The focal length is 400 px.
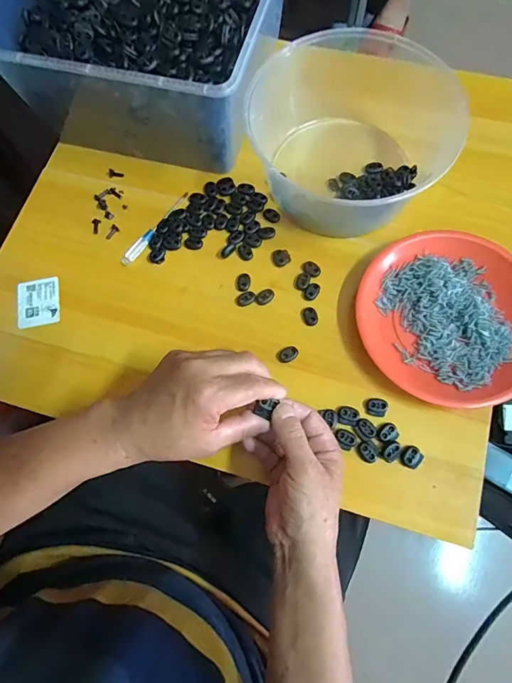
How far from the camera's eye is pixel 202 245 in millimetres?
489

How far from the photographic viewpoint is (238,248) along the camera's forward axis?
48.3 centimetres

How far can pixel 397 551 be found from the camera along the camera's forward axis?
96.4cm

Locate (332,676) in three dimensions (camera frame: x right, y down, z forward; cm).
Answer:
(5.7, 25.0, 30.1)

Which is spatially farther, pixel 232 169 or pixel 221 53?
pixel 232 169

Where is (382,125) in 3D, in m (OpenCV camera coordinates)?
(0.167, -0.286, 0.533)

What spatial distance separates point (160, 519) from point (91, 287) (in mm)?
285

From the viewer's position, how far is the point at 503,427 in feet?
2.096

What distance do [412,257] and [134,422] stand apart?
34.6 cm

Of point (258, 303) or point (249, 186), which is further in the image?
point (249, 186)

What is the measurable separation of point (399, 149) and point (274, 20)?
9.22 inches

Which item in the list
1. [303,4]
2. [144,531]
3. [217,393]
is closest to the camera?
[217,393]

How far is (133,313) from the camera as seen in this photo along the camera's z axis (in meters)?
0.462

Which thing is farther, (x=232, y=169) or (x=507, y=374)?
(x=232, y=169)

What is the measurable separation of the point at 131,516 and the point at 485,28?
87.07 inches

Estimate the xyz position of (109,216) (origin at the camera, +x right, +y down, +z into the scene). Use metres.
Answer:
(-0.186, -0.158, 0.510)

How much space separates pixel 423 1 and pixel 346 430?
81.48 inches

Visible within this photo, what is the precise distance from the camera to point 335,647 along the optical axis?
304mm

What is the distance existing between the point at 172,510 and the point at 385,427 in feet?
0.875

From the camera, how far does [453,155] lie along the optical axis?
395 millimetres

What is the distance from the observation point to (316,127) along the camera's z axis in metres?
0.538

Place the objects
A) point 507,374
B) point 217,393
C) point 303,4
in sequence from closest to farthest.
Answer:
point 217,393, point 507,374, point 303,4

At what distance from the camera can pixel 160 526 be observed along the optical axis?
18.54 inches
